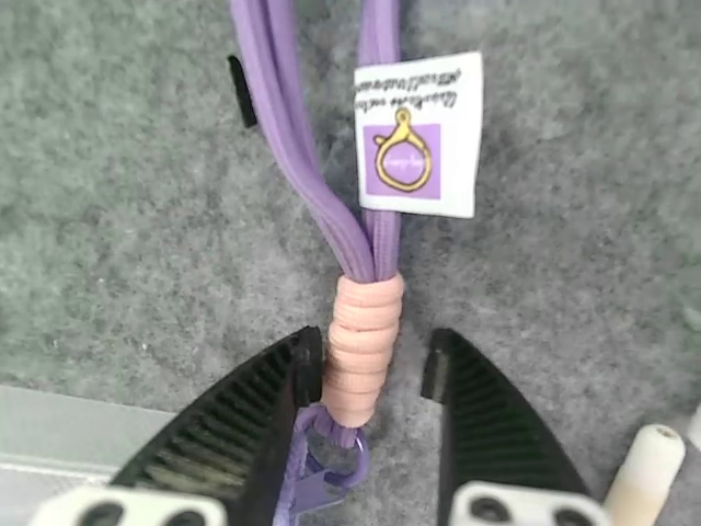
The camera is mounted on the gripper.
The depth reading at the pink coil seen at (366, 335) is 119 millimeters.
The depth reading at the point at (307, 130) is 104 millimeters.
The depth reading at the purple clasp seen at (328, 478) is 149 millimeters.
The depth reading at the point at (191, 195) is 123 millimeters.
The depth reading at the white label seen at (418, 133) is 101 millimeters.
